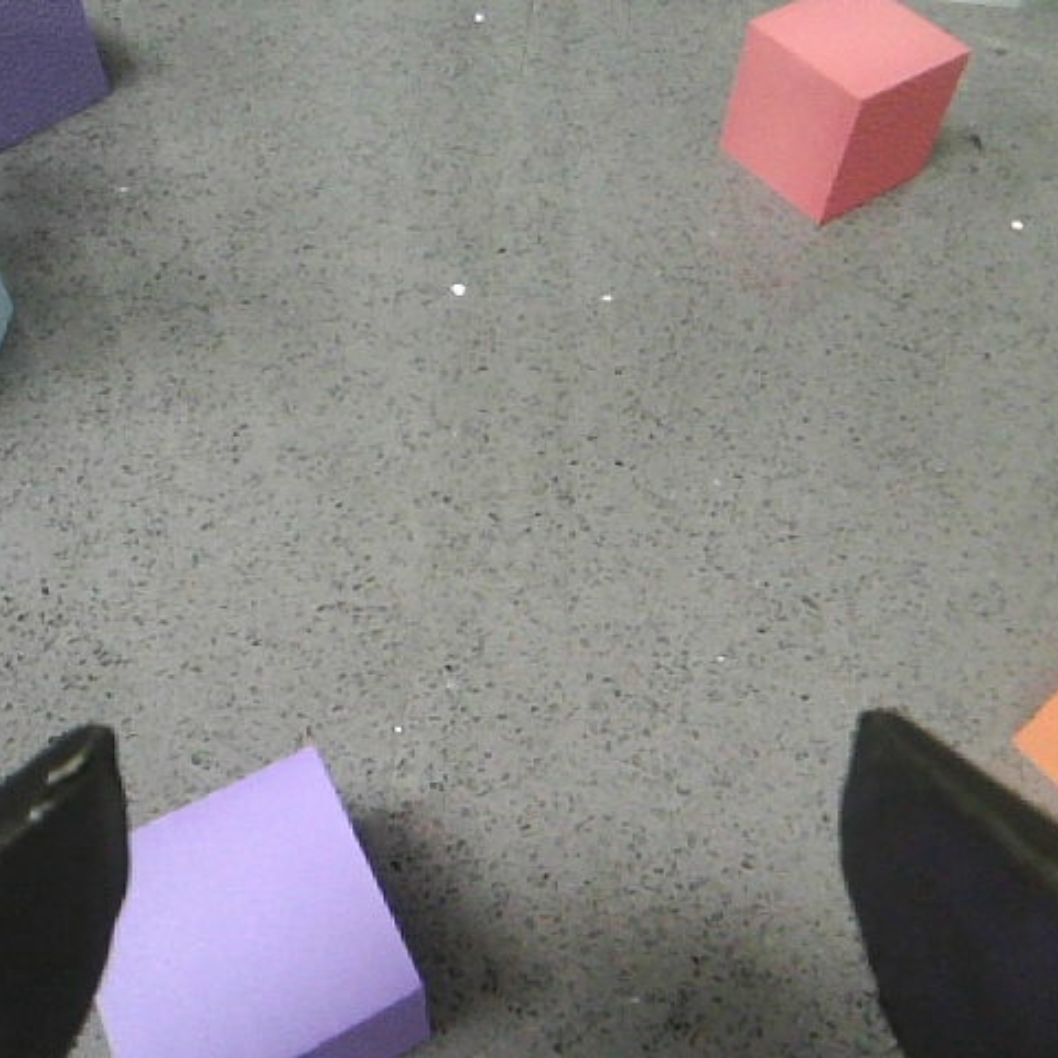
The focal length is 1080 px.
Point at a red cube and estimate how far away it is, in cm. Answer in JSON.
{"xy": [847, 82], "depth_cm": 40.9}
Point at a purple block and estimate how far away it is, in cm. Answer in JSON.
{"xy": [258, 946], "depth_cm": 22.9}
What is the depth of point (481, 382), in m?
0.399
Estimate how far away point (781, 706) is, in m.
0.328
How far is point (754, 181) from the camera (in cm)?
46.7
